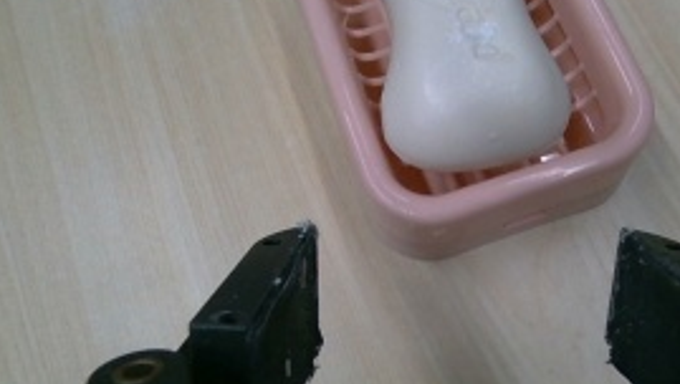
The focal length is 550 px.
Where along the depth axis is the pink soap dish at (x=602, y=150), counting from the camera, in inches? 5.6
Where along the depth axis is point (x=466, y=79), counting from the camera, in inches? 5.5
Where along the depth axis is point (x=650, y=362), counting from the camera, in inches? 3.1
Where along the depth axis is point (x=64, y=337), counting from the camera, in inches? 7.2
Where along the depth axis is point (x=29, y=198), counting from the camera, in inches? 8.0
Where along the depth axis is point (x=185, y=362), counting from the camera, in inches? 2.7
